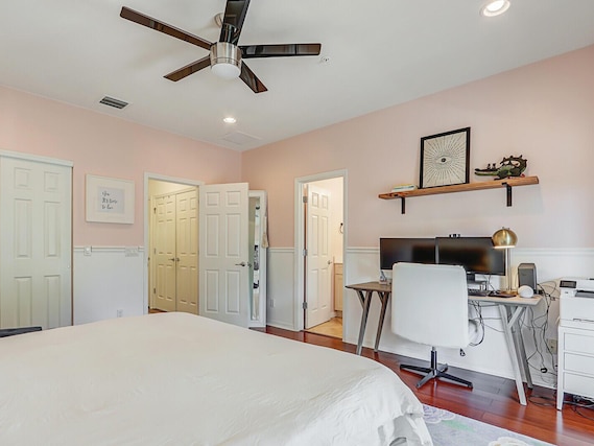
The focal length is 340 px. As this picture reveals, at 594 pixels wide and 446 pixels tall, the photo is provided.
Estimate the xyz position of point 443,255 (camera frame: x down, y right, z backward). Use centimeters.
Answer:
(29, 131, -314)

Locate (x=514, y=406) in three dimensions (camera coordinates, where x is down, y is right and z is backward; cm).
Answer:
(128, 150, -244)

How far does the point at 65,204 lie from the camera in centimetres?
347

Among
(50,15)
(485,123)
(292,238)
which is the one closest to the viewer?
(50,15)

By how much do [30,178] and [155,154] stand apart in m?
1.34

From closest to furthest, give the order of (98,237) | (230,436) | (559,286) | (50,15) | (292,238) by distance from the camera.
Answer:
(230,436)
(50,15)
(559,286)
(98,237)
(292,238)

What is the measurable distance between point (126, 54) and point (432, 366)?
3517mm

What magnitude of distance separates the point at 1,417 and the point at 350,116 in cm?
378

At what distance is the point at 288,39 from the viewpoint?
243cm

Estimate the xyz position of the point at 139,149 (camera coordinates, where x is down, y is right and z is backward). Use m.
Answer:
(-0.88, -1.91, -4.07)

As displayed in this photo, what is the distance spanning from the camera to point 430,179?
337 centimetres

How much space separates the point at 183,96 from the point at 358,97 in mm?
1746

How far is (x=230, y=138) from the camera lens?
4.63 m

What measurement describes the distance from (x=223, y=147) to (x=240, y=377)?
4.25 metres

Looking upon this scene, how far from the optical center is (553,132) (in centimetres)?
278

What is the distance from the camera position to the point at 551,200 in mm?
2772

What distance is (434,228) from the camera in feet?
11.1

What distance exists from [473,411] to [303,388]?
6.05ft

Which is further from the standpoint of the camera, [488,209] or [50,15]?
[488,209]

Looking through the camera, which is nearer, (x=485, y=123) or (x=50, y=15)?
(x=50, y=15)

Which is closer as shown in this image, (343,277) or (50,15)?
(50,15)

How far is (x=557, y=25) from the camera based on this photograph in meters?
2.38

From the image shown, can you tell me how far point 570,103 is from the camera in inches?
107
